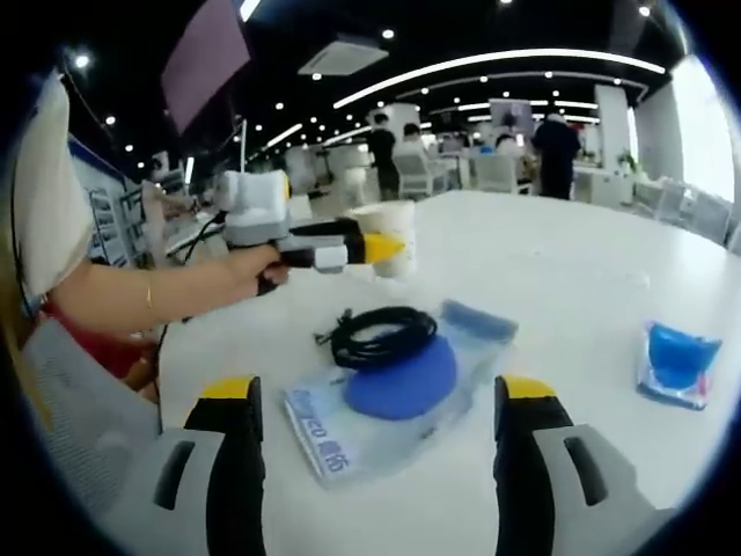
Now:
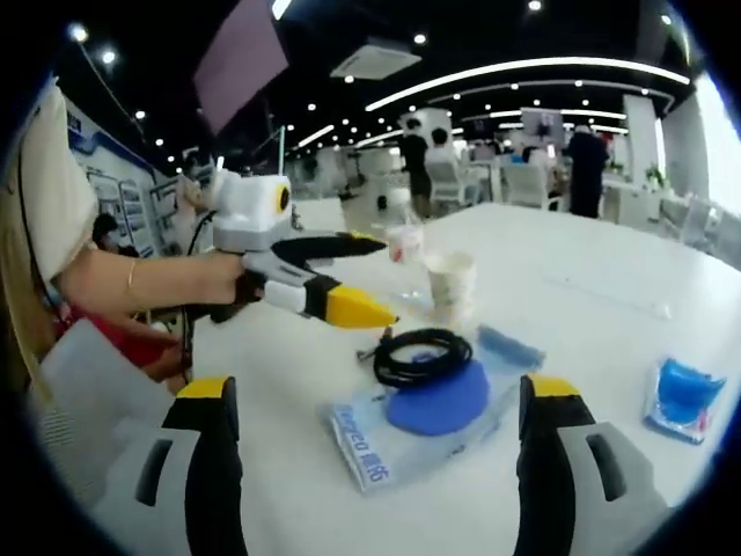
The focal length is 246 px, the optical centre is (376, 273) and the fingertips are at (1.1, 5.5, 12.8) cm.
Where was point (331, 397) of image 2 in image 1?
[287, 382]
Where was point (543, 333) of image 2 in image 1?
[515, 303]
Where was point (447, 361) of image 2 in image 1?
[410, 338]
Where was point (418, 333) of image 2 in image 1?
[378, 312]
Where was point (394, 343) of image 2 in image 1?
[354, 324]
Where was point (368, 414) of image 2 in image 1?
[326, 398]
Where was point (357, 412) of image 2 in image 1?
[314, 397]
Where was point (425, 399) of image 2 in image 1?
[387, 379]
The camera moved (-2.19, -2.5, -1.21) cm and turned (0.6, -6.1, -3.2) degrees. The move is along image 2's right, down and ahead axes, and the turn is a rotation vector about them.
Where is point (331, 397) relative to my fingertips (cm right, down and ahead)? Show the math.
In image 1: (287, 382)
Lens distortion: too large to triangulate
Depth ≈ 24.1 cm
Right of the camera ≈ -4.9 cm
Down from the camera ≈ 13.6 cm
From the fingertips = (right, down, depth) - fingertips = (-4.9, 13.6, 24.1) - (1.1, 5.5, 12.8) = (-6.0, 8.1, 11.3) cm
If I closed now, would that point be between the fingertips? no
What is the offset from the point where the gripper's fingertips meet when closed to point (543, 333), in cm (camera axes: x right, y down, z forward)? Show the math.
In image 1: (515, 303)
Lens distortion: too large to triangulate
Depth ≈ 26.3 cm
Right of the camera ≈ 22.0 cm
Down from the camera ≈ 7.9 cm
From the fingertips = (right, down, depth) - fingertips = (22.0, 7.9, 26.3) - (1.1, 5.5, 12.8) = (20.9, 2.4, 13.5) cm
If I closed now, would that point be between the fingertips? no
